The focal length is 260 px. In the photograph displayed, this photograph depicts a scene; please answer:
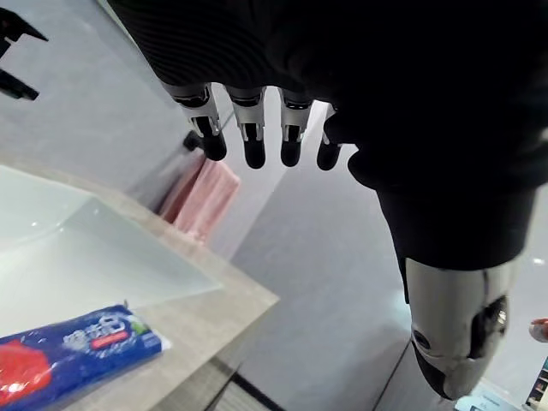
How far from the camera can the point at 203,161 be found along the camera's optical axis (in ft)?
2.885

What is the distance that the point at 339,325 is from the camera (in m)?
1.362

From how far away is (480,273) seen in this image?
0.077 metres

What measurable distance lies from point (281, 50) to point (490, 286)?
0.295ft

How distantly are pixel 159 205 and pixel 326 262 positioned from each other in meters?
0.852

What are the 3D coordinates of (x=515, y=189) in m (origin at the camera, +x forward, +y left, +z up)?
(0.061, -0.055, 0.006)

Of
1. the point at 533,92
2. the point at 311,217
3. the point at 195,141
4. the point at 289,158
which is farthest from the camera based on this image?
the point at 311,217

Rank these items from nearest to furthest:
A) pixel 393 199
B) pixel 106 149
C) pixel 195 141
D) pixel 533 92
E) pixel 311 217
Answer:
1. pixel 533 92
2. pixel 393 199
3. pixel 106 149
4. pixel 195 141
5. pixel 311 217

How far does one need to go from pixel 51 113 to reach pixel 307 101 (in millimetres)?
608

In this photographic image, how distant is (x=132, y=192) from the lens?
784 mm

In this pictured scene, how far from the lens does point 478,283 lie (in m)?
0.079

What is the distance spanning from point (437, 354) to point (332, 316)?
53.81 inches

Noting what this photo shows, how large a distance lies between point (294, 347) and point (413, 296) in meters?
1.461

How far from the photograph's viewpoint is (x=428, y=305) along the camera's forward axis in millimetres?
91

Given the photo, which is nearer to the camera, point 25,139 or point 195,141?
point 25,139

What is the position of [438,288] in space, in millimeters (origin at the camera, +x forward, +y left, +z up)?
(85, -52, -25)

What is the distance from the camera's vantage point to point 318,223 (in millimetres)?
1344

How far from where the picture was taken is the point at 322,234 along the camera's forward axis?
4.418 ft

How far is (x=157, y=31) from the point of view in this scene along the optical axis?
0.235ft

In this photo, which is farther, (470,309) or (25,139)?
(25,139)

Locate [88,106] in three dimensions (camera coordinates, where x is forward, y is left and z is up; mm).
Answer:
(551, 410, 228)

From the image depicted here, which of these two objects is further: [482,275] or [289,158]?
[289,158]
